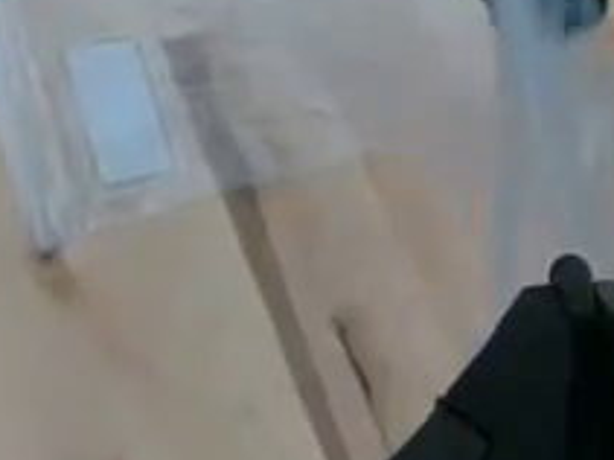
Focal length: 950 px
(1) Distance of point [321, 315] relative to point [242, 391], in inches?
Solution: 1.2 inches.
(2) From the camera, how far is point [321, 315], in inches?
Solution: 11.0 inches.
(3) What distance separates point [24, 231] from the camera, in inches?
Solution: 11.1 inches.
